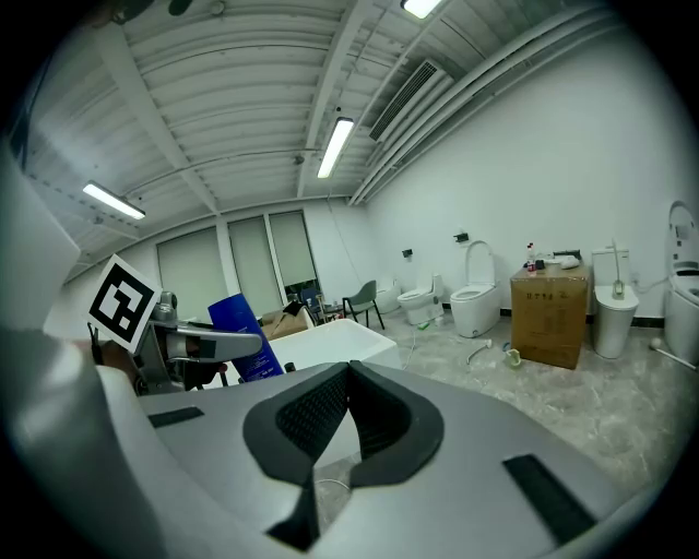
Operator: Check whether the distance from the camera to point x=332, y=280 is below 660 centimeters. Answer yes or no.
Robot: yes
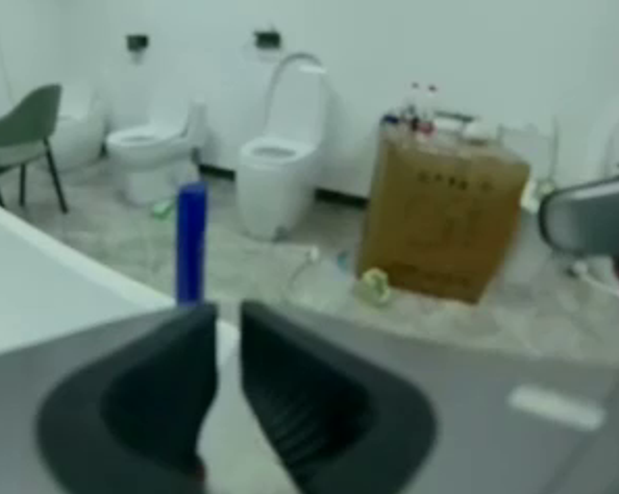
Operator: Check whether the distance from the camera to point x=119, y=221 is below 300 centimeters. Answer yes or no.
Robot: yes
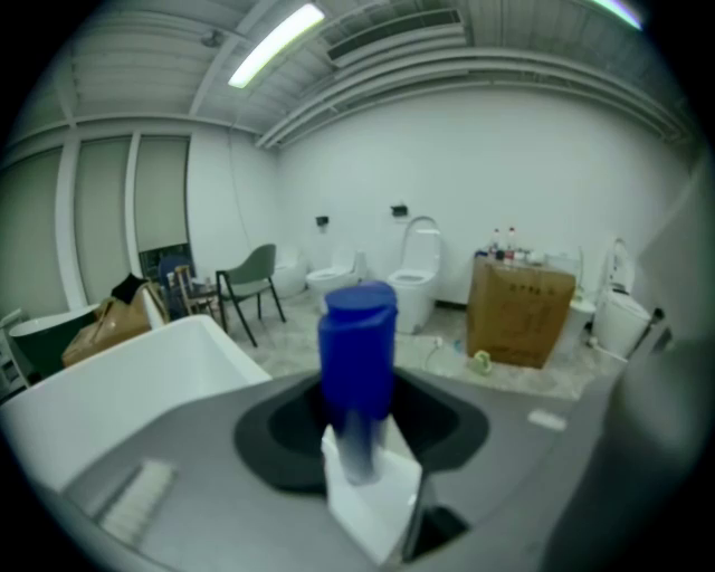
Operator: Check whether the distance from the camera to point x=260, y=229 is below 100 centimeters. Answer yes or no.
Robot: no
